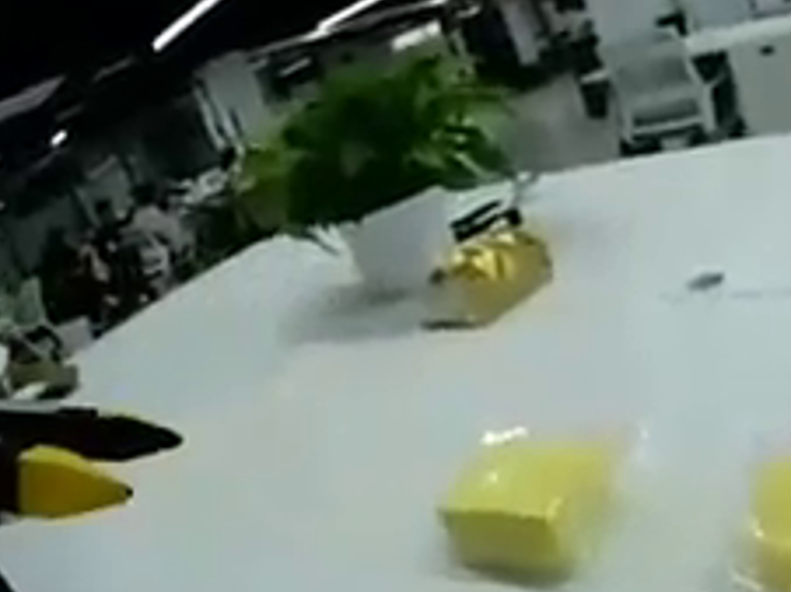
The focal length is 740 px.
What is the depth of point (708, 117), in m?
3.32
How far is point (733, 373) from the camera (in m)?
0.53
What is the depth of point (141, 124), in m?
5.27
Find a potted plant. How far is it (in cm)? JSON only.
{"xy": [369, 162], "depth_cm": 89.9}
